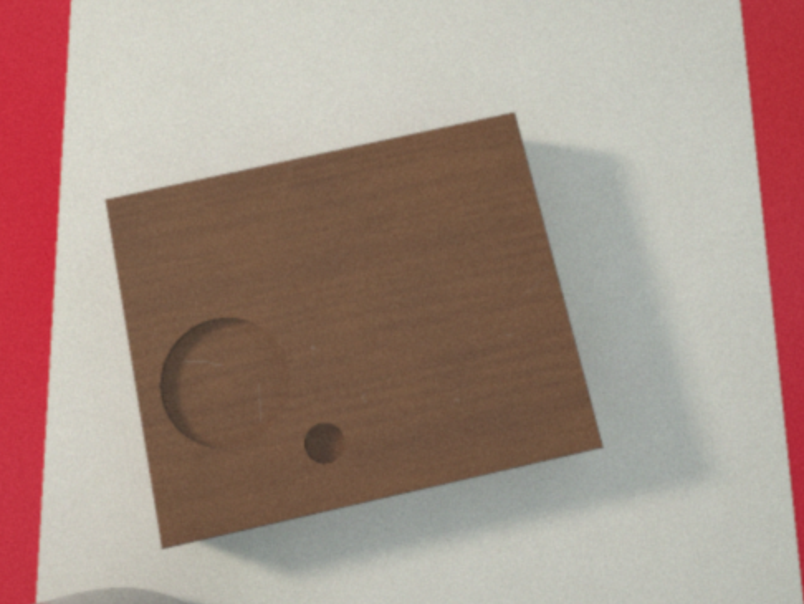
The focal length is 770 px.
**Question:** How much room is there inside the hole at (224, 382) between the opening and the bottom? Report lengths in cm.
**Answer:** 0.3 cm.

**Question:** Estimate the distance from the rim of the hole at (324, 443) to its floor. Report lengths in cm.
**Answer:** 0.5 cm.

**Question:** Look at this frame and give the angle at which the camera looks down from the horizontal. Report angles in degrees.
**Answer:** 82 deg.

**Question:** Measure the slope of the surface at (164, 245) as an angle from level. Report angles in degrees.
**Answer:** 0 deg.

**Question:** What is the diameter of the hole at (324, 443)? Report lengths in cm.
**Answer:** 1.3 cm.

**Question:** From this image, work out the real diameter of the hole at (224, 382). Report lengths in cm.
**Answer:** 4.3 cm.

